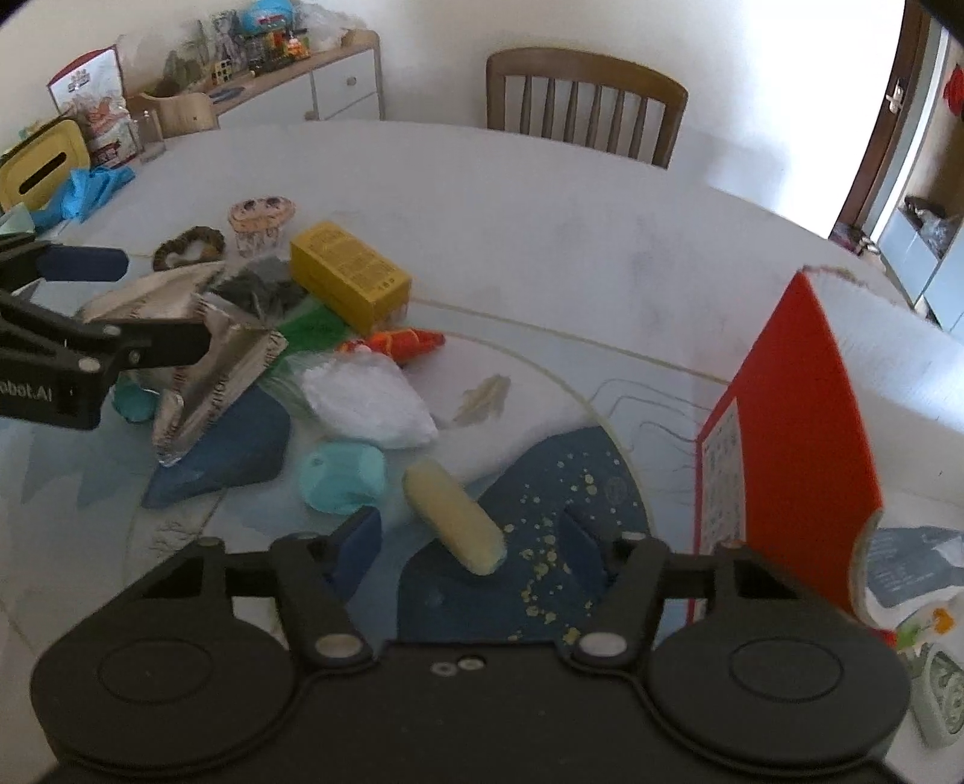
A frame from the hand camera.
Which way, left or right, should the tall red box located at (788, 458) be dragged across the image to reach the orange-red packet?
left

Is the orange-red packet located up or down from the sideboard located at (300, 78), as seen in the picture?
down

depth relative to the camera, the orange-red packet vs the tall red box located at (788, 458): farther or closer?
farther

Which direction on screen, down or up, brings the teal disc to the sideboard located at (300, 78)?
up

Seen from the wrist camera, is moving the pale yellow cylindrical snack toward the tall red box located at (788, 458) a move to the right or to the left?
right

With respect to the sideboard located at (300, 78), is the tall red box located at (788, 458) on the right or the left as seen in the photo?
right

